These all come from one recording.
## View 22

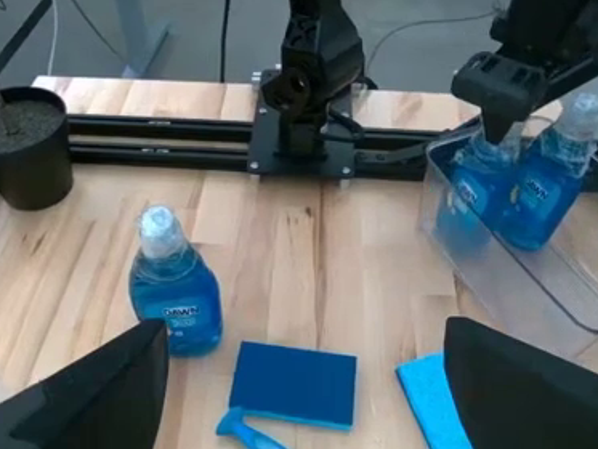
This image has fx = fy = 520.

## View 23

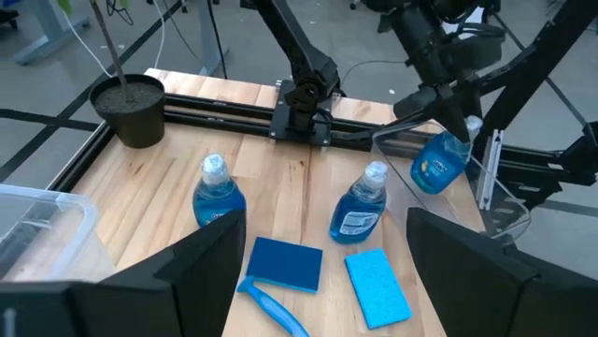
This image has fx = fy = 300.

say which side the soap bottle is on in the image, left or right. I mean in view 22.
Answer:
Right
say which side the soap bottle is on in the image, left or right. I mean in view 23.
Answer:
Right
